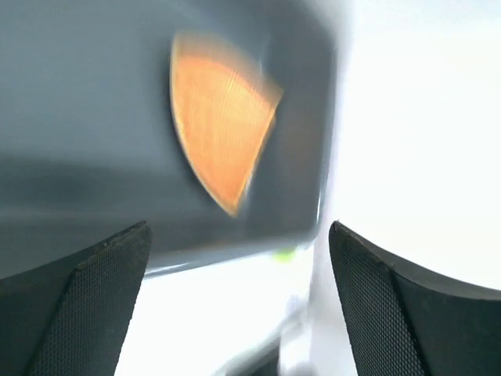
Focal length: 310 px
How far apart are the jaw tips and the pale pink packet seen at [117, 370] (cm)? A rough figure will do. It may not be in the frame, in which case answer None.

None

Point to the bin, then give the depth in cm. It may not be in the frame, in which case answer None.

[94, 94], 35 centimetres

